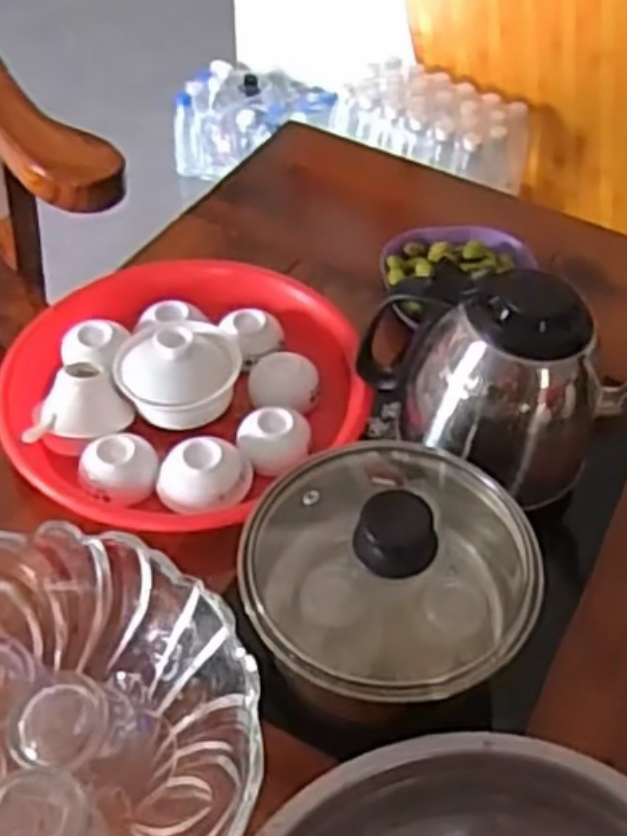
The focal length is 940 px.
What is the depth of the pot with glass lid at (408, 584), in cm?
53.2
